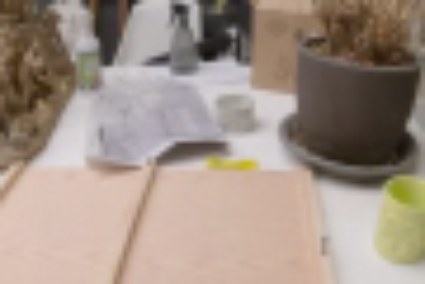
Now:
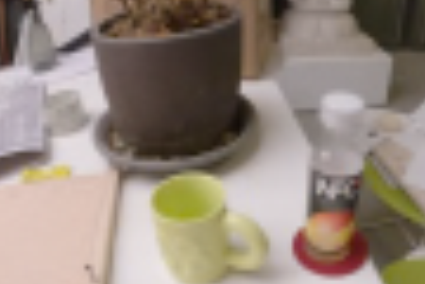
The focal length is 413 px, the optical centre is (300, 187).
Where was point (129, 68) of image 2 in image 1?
[345, 86]
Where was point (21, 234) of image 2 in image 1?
[225, 212]
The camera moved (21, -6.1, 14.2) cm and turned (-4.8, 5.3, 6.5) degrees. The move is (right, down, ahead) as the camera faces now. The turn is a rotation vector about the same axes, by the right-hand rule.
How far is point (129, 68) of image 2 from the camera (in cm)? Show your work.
In image 1: (345, 86)
Lens distortion: too large to triangulate
Depth by eye ≈ 48.8 cm
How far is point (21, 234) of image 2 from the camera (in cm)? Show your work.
In image 1: (225, 212)
Lens distortion: too large to triangulate
Depth by eye ≈ 46.1 cm
